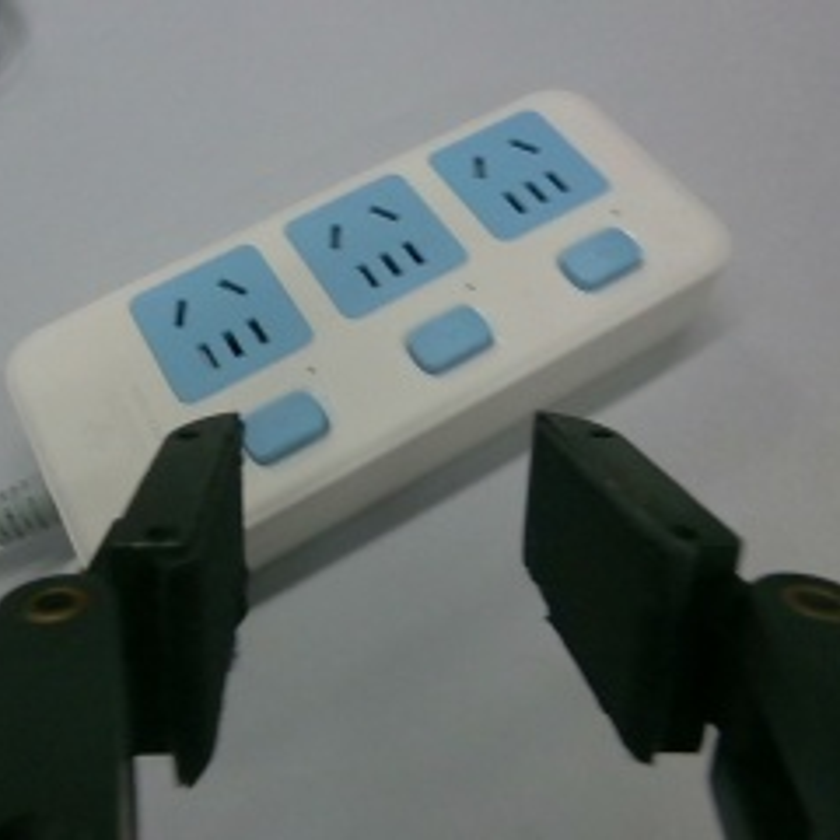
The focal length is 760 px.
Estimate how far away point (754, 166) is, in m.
0.23
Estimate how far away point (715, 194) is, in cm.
22.8
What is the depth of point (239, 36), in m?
0.28
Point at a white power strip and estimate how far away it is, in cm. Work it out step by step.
Position in the image: (446, 288)
Edges: (52, 495), (678, 182)
Span in the image = sqrt((678 - 52)**2 + (495 - 182)**2) = 700 px
Actual span ~ 16.7 cm
Distance from the camera = focal length * actual span / span in the image = 760 * 16.7 / 700 = 18.1 cm
